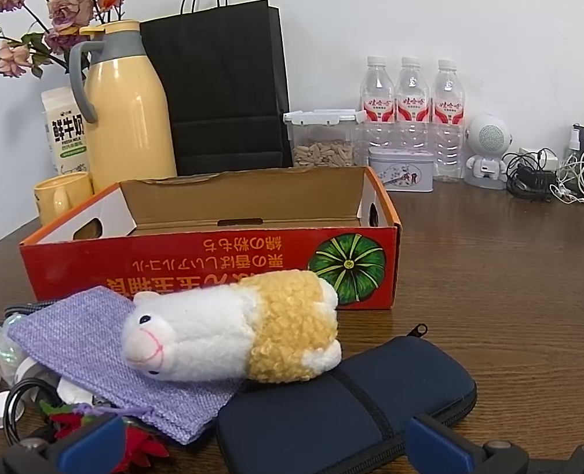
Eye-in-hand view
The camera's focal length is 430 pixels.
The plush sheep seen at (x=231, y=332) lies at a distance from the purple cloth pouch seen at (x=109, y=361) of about 84 mm.
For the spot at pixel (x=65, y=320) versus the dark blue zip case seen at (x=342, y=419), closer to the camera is the dark blue zip case seen at (x=342, y=419).
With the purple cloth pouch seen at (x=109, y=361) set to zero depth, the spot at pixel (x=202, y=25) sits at 442 mm.
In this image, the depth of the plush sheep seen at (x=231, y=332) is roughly 205 mm.
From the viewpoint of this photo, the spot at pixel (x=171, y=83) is 716 mm away.
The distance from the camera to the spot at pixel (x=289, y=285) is 219 mm.
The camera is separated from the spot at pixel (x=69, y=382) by 210 mm.
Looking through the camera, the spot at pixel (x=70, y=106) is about 685 mm away.
